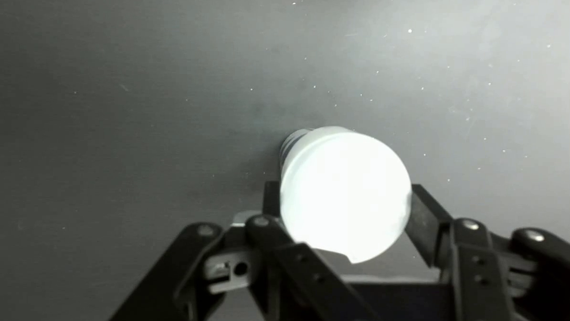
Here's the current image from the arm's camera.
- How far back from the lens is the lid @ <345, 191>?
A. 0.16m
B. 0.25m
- A. 0.16m
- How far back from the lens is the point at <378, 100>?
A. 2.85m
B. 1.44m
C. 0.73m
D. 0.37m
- D. 0.37m
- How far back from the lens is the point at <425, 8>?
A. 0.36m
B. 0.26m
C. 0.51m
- A. 0.36m
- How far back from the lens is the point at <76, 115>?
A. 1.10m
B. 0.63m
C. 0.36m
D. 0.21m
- C. 0.36m
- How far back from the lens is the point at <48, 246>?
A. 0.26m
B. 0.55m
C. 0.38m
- C. 0.38m
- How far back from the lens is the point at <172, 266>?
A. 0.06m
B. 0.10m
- B. 0.10m
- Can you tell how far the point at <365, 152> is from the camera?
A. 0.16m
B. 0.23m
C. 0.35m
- A. 0.16m
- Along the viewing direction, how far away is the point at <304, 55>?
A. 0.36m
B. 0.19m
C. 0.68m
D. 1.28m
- A. 0.36m
